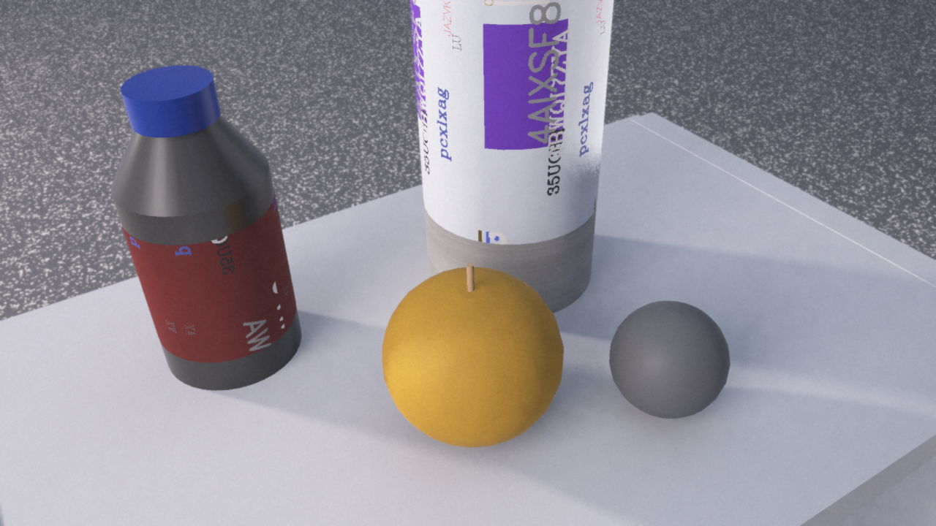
- Depth of the ball at (669, 359) from the viewer? Tell me briefly.
- Around 0.273 m.
- From the viewpoint of this shot, is the bottle at (204, 234) under 0.11 m away? (Y/N)
- N
- Tell me the distance from the viewpoint to the spot at pixel (209, 277). Tell me briefly.
- Roughly 0.285 m.
